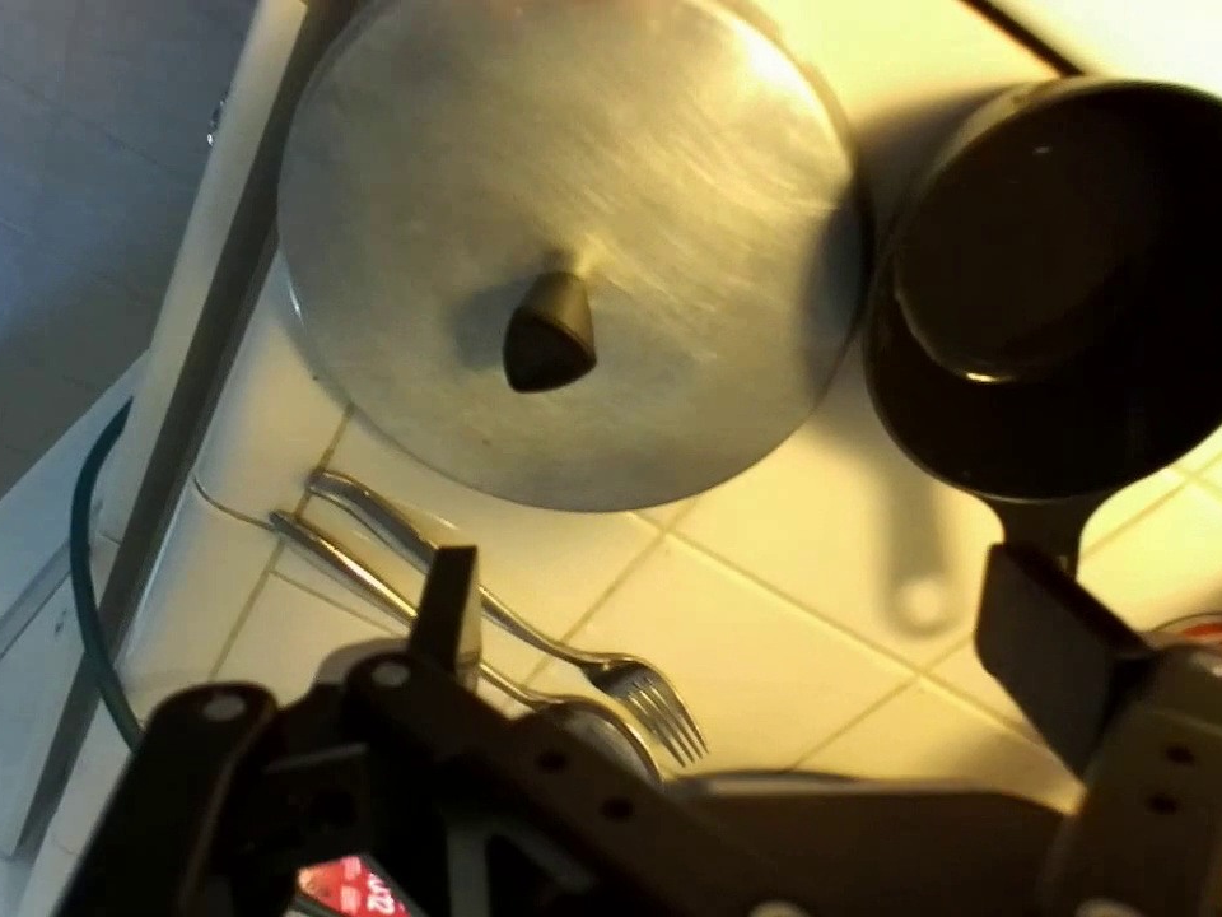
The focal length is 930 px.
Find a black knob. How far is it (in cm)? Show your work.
Location: (550, 336)
Edge pixels: (505, 337), (592, 326)
Span in pixels = √((592 − 505)² + (337 − 326)²) = 88 px
Real span ≈ 2.0 cm
Distance from the camera = focal length × real span / span in pixels = 930 × 2.0 / 88 = 21.1 cm
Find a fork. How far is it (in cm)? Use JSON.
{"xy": [640, 694], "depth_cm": 36.4}
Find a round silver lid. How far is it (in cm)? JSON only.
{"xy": [680, 190], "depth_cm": 22.2}
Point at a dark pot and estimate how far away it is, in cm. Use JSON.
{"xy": [1102, 294], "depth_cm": 24.3}
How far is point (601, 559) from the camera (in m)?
0.330
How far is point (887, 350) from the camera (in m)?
0.240
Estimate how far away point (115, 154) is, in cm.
132.3
